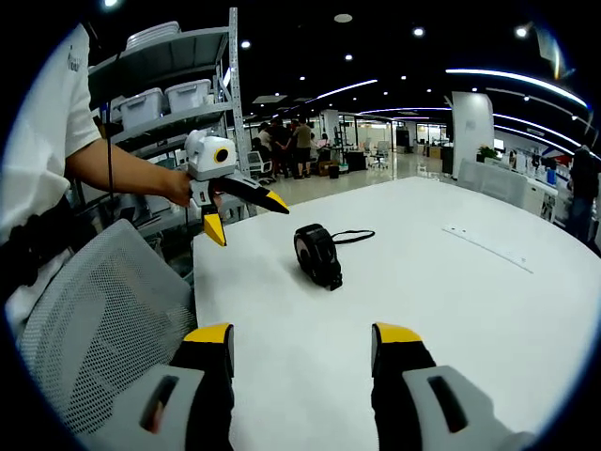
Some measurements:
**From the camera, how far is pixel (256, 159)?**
About 389.0 centimeters.

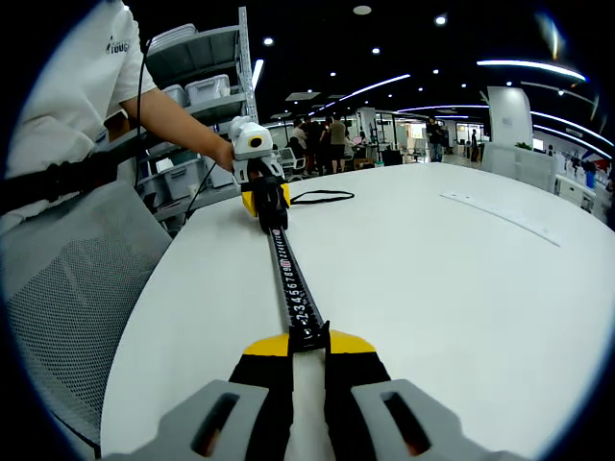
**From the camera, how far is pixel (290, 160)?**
About 397.0 centimeters.

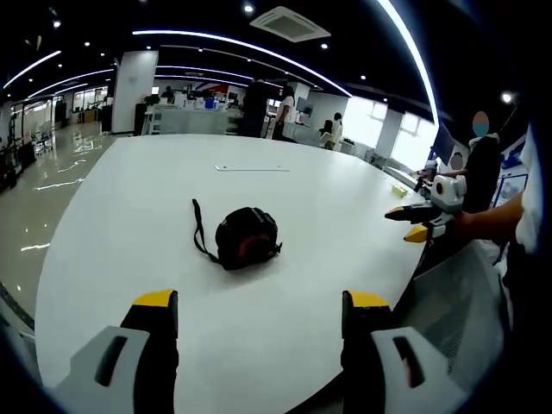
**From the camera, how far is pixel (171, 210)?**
About 33.2 centimeters.

